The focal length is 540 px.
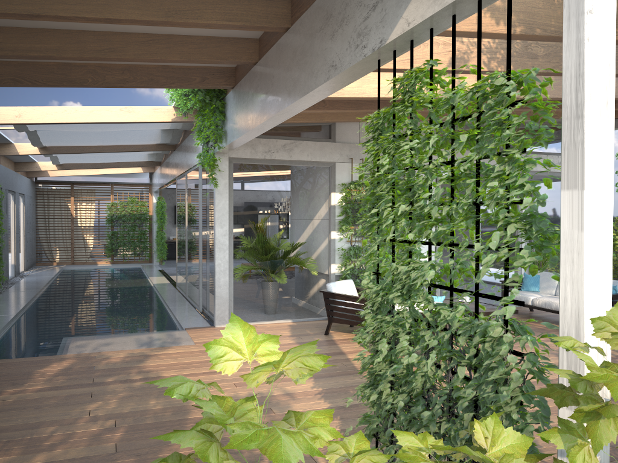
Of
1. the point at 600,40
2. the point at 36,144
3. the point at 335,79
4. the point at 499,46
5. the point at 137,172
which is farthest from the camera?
the point at 137,172

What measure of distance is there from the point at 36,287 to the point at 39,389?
29.1 ft

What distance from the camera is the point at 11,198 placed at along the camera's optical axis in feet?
49.8

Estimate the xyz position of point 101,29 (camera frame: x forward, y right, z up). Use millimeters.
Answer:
(5285, -2053, 1999)

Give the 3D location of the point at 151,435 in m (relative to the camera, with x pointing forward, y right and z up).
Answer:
(4.15, -1.22, -1.58)

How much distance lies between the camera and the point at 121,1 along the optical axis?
434cm

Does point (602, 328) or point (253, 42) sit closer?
point (602, 328)

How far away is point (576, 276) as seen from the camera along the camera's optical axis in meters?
1.93

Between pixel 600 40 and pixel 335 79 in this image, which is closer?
pixel 600 40

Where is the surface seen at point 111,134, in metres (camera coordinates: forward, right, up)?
(11.44, -4.23, 2.07)

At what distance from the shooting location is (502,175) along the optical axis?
2.38 meters

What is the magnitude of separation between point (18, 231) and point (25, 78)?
1127cm

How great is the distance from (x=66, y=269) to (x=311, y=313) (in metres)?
13.0

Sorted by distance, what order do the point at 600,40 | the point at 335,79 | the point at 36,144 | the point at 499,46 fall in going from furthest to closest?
the point at 36,144
the point at 499,46
the point at 335,79
the point at 600,40

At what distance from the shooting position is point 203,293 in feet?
32.6

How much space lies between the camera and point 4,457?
376 cm

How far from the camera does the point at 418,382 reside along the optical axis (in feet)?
9.49

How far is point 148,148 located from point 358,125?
20.6 feet

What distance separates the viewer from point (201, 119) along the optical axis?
8321mm

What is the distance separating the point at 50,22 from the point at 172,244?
17.8 metres

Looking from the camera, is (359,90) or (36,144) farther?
(36,144)

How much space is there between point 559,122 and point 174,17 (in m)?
8.70

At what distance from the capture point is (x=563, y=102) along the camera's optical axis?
1.96 metres
